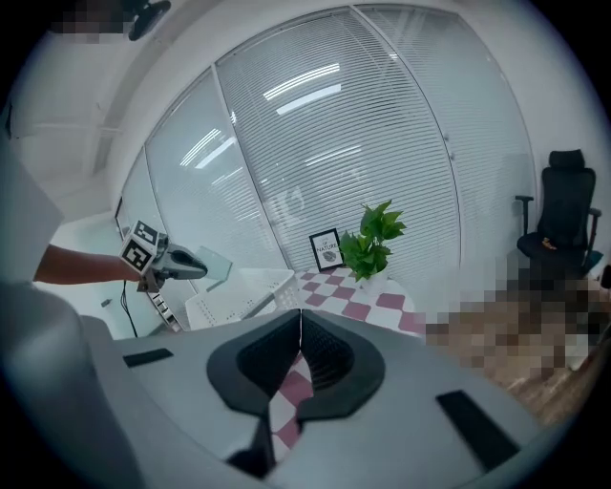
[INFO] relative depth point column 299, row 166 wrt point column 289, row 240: -13.7cm
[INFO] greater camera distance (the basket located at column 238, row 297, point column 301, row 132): Point column 301, row 132
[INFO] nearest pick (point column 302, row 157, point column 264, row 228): Point column 302, row 157
